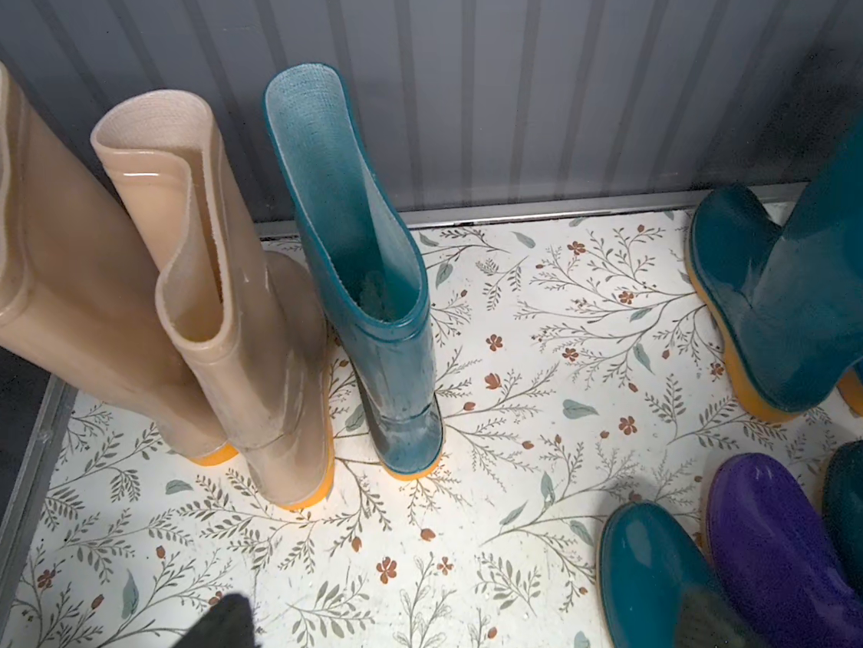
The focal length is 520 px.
With the teal boot at (x=321, y=148) as the reference, the tall beige rubber boot at (x=29, y=260) lies to the left in the picture.
Along the image's vertical axis, the tall beige rubber boot at (x=29, y=260) is displaced from the teal boot at (x=321, y=148) in this direction: down.
